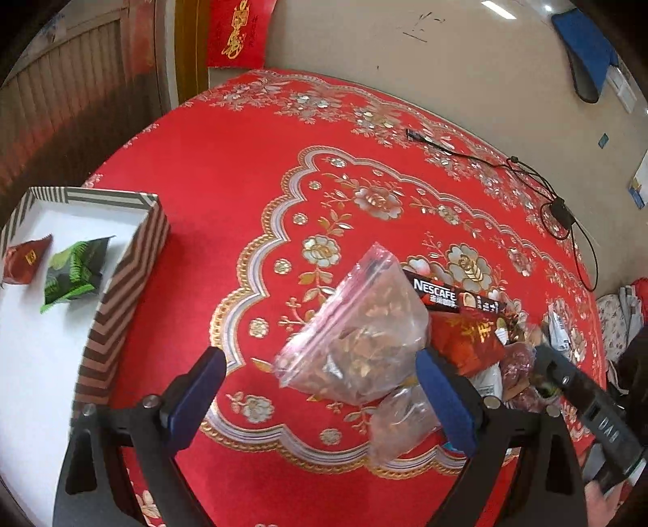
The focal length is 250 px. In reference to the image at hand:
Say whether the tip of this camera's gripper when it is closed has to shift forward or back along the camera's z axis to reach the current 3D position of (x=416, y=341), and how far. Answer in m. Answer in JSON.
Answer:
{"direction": "back", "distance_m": 0.019}

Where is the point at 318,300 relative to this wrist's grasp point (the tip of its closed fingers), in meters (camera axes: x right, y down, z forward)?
(0.000, -0.021, 0.027)

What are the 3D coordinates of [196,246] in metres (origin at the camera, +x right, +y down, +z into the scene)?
(-0.087, -0.023, 0.159)

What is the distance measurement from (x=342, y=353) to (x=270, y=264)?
79 mm

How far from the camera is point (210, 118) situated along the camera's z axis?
9.58 inches

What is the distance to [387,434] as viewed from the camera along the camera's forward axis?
0.11 meters

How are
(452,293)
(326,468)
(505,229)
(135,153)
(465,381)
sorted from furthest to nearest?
(505,229) > (135,153) > (452,293) > (326,468) > (465,381)

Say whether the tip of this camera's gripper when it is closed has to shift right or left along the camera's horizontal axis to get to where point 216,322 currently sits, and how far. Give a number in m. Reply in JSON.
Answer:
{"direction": "left", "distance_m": 0.062}

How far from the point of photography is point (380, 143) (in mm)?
272

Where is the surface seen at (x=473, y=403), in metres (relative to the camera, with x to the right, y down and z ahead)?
(0.052, 0.042, 0.064)

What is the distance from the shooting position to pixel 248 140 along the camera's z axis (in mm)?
228

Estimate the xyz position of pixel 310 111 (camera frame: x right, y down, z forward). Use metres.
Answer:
(-0.013, -0.230, 0.284)

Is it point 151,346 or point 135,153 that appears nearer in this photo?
point 151,346

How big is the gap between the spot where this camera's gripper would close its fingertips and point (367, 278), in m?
0.04

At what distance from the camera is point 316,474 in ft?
0.35

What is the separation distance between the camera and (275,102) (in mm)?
286

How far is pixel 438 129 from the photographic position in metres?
0.36

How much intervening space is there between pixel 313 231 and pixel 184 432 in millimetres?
154

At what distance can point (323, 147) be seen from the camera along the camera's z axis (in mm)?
242

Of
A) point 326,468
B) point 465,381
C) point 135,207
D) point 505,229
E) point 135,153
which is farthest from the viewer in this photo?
point 505,229

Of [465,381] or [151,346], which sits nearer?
[465,381]

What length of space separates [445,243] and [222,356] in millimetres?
205

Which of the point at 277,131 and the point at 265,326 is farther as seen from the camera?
the point at 277,131

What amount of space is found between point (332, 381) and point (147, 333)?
115mm

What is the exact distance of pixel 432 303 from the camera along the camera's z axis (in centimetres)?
16.2

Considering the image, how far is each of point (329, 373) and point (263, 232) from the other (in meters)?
0.11

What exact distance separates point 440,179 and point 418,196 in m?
0.07
